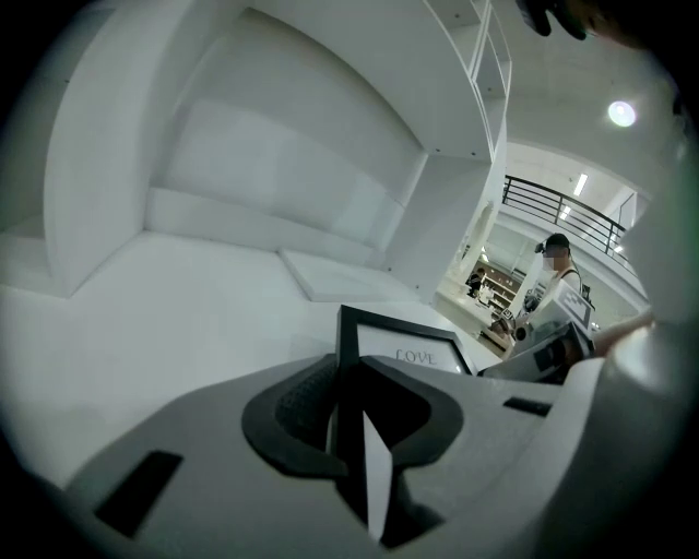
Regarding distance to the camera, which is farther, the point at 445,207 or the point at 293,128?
the point at 445,207

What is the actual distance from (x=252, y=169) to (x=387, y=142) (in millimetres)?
389

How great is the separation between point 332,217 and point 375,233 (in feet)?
0.598

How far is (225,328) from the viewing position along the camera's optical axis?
0.128 metres

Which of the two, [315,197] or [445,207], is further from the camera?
[445,207]

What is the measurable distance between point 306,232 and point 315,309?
237 mm

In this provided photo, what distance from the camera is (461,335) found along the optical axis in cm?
35.9

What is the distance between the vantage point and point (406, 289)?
1.686ft

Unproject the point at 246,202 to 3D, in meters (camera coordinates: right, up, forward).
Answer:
(-0.219, 0.160, 0.301)

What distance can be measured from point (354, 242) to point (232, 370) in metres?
0.453

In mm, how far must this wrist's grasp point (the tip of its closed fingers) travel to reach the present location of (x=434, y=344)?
80

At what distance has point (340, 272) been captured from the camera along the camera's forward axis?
38.2cm

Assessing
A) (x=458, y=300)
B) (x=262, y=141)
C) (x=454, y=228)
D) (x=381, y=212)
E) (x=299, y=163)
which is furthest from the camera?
(x=458, y=300)

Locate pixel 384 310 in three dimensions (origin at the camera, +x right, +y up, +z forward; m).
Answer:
(0.072, -0.066, 0.317)

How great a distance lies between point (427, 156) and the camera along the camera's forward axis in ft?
1.684

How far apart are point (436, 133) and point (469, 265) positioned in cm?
151.9

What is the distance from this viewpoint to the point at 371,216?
0.519 meters

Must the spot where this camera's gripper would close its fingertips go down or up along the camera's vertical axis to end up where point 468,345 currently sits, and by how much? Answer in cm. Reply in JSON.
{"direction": "down", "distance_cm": 10.6}

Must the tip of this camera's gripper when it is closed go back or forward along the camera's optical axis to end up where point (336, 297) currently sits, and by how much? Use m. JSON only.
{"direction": "forward", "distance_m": 0.156}

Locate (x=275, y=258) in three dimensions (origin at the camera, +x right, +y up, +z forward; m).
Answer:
(-0.155, 0.040, 0.331)

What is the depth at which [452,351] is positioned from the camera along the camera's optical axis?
0.140 metres

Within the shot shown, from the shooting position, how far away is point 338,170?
383mm

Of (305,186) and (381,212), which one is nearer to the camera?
(305,186)

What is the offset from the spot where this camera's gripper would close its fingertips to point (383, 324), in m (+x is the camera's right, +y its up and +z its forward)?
(0.022, 0.012, 0.027)

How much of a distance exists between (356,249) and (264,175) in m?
0.327

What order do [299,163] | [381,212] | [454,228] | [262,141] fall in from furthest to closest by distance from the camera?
[381,212]
[454,228]
[299,163]
[262,141]

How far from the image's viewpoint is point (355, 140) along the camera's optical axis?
1.184ft
